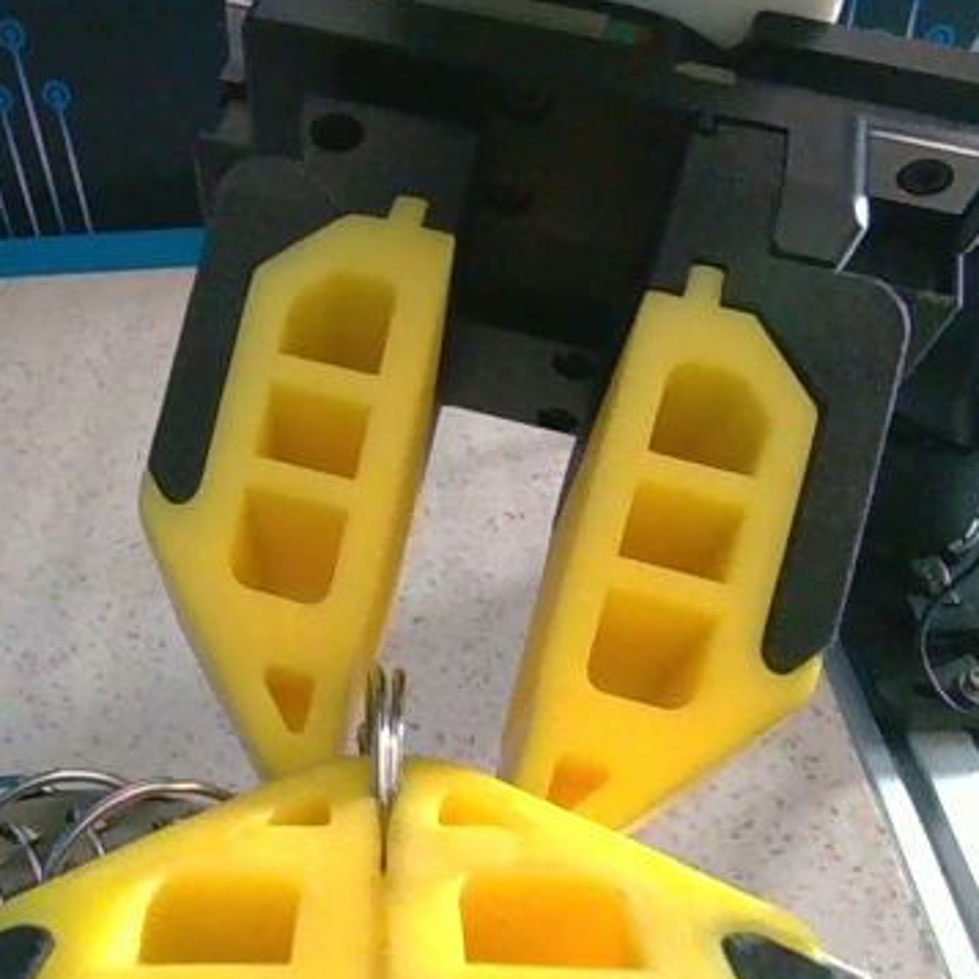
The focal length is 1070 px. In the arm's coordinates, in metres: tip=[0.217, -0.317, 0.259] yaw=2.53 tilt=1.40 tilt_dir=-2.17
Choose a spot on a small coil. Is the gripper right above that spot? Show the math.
Small coil: at (15, 832)
Spot straight below the gripper: below the image
Gap right in the image ≈ -0.141 m
Gap up in the image ≈ 0.142 m
Image right, in the arm's axes = (cos(yaw), sin(yaw)) = (cos(2.53), sin(2.53)) = (-0.819, 0.574)
Image up, in the arm's axes = (-sin(yaw), cos(yaw)) = (-0.574, -0.819)
Move = gap right * image right + gap up * image up = -0.141 * (-0.819, 0.574) + 0.142 * (-0.574, -0.819) = (0.034, -0.197) m
Goal = tip + move = (0.217, -0.317) + (0.034, -0.197) = (0.251, -0.514) m
Length of the move = sqrt(0.034^2 + (-0.197)^2) = 0.200 m
Lined up (within 0.02 m)? 0.200 >= 0.02, so no
